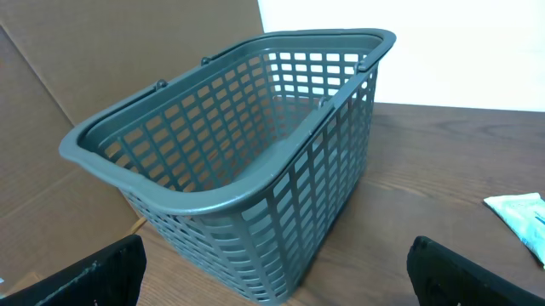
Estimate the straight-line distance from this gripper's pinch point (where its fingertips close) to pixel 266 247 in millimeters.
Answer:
198

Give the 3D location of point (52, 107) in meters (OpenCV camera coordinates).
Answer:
(-0.345, -0.071, 0.424)

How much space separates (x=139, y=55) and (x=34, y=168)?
25.9cm

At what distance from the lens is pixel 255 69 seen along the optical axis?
23.02 inches

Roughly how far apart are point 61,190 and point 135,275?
473 millimetres

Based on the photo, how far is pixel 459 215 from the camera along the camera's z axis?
1.507 ft

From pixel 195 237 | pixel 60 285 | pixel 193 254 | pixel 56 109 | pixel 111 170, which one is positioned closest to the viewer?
pixel 60 285

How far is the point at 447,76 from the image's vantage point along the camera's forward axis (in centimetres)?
69.1

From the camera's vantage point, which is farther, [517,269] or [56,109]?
[56,109]

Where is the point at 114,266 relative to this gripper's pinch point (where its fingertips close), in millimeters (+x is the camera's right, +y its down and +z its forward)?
(-47, 0, -13)

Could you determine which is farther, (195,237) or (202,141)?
(202,141)

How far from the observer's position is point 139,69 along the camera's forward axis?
0.528 m

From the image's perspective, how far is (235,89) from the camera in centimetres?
55.3

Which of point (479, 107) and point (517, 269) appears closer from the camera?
point (517, 269)

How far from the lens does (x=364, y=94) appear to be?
39.7 centimetres

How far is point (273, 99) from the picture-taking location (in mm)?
627

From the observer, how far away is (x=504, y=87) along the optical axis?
64.8cm

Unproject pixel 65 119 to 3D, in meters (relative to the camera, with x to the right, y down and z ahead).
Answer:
(-0.337, -0.054, 0.441)

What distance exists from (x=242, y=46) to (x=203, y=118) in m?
0.169

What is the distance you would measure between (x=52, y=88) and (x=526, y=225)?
0.737 metres

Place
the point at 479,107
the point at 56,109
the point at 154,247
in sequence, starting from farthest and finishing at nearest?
the point at 479,107
the point at 154,247
the point at 56,109

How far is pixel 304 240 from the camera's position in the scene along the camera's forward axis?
355 millimetres

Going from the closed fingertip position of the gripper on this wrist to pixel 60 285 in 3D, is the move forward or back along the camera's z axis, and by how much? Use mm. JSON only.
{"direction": "back", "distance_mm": 32}

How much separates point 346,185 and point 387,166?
0.603ft

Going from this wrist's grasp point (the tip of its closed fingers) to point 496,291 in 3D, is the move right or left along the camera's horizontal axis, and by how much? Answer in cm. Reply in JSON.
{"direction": "right", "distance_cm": 4.9}

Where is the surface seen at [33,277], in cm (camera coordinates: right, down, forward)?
(-39.4, 20.4, 44.8)

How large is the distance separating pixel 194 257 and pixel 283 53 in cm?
42.4
